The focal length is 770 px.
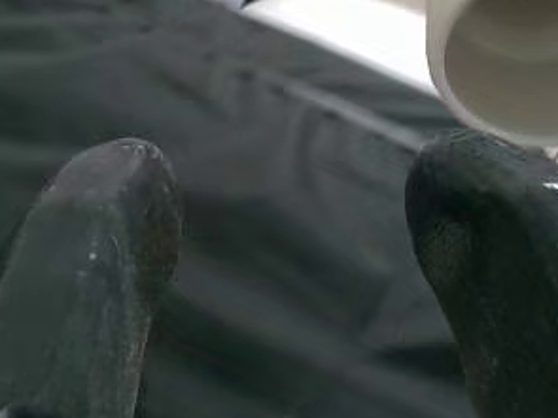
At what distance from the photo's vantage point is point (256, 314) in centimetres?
29.8

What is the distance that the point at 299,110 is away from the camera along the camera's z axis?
48.0cm

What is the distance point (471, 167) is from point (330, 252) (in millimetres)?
269

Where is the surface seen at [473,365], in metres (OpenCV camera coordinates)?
(0.021, 0.017, 0.085)

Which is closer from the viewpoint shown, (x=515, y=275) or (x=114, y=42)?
(x=515, y=275)

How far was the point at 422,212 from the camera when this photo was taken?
9.6 centimetres

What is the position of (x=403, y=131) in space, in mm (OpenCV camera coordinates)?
(83, -52, 509)

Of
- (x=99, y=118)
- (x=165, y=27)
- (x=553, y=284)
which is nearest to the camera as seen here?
(x=553, y=284)

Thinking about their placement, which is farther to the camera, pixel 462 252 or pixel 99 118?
pixel 99 118

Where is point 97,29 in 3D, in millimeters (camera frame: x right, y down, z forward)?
(-119, -119, 492)

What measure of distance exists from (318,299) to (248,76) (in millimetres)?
222

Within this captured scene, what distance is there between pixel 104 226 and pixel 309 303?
249 mm

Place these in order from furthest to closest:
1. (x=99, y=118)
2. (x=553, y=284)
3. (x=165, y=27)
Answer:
(x=165, y=27) → (x=99, y=118) → (x=553, y=284)

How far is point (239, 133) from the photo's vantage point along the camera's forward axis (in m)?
0.427

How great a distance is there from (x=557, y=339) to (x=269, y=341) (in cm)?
22.6

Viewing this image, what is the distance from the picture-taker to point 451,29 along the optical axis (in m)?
0.187

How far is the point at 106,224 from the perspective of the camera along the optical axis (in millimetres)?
72

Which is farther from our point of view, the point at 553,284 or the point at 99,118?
the point at 99,118

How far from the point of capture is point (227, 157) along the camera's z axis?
0.398 metres

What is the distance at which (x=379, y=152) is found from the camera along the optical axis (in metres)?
0.467

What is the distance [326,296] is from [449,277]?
0.773 feet

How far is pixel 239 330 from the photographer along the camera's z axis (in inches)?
11.30

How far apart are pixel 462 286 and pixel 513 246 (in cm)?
1.4
